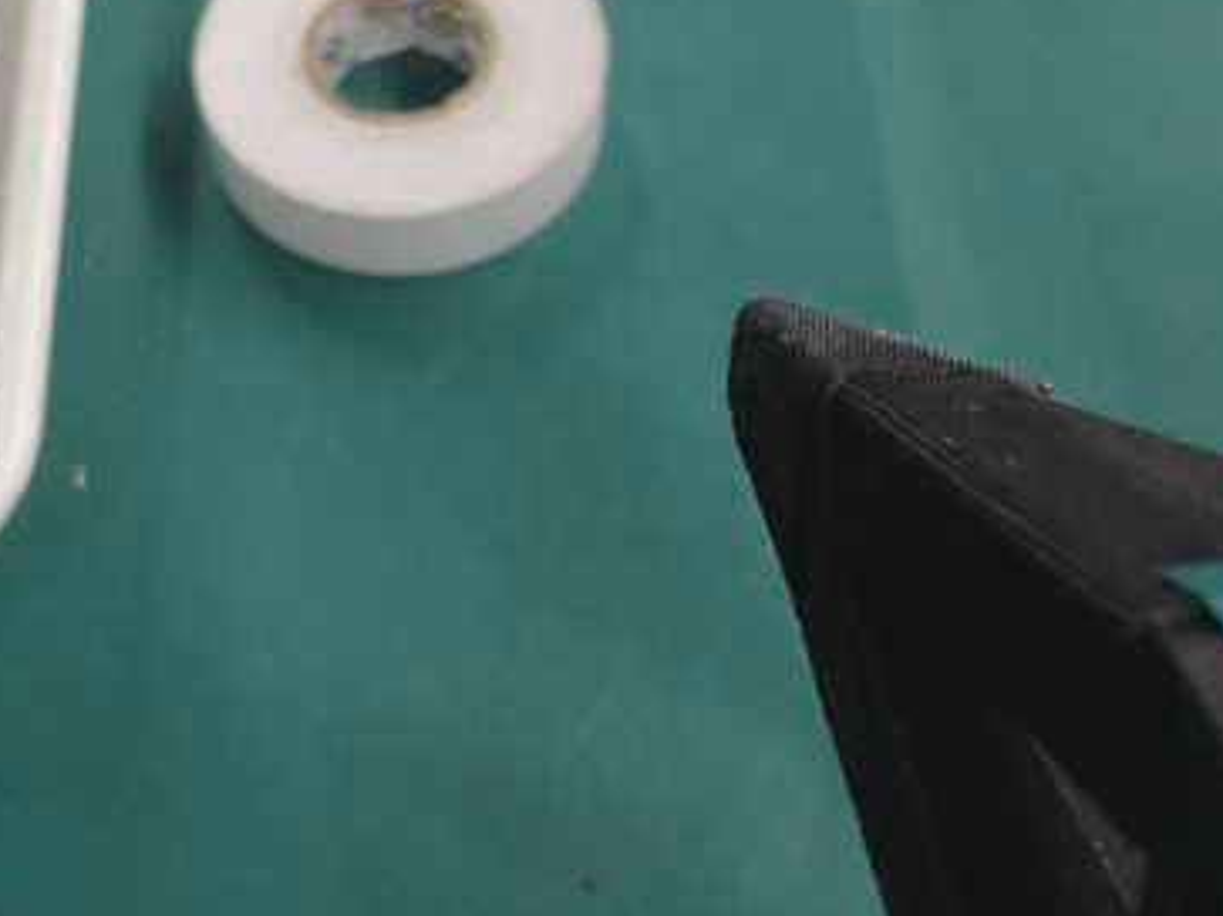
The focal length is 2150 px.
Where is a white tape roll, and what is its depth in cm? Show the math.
Location: (439, 5)
Edges: (197, 89), (604, 89)
Size in pixels = 604 − 197 = 407 px
Real size ≈ 7.4 cm
Distance from the camera = focal length × real size / size in pixels = 2150 × 7.4 / 407 = 39.1 cm
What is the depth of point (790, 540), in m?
0.151
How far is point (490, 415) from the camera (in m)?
0.370
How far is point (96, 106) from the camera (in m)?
0.416
